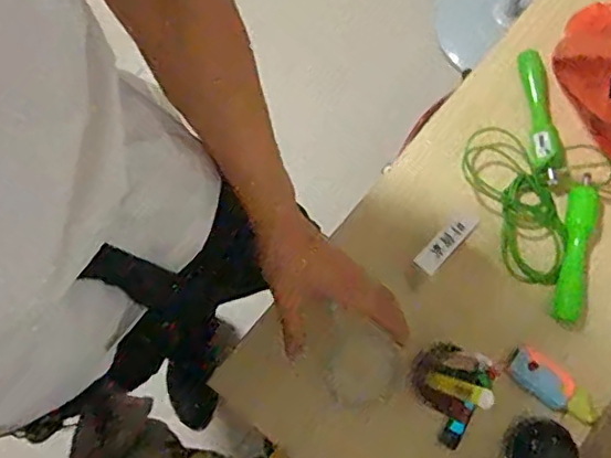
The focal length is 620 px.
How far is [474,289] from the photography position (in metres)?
0.811

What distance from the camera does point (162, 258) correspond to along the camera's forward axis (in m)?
0.495

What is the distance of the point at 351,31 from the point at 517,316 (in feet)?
3.557

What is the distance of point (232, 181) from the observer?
0.552m

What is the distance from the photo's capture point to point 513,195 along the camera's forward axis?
0.707 meters

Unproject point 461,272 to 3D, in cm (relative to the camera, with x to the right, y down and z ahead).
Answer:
(21.1, 5.6, 82.0)

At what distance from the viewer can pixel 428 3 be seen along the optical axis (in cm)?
159.1

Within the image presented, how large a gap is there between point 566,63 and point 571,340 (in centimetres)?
35.1

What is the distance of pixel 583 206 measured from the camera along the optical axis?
2.253 feet

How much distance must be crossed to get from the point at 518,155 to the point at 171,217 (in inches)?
16.84

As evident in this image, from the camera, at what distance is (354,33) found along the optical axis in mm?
1646

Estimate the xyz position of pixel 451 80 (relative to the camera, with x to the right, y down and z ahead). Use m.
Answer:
(0.397, -0.408, 1.612)

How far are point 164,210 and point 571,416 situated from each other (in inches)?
19.04

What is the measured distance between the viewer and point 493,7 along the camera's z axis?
1.523 metres

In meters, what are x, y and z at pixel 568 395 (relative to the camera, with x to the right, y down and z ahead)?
(0.289, 0.181, 0.665)

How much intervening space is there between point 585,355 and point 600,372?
0.026 m

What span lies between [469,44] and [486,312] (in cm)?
100.0

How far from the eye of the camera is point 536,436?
0.667m
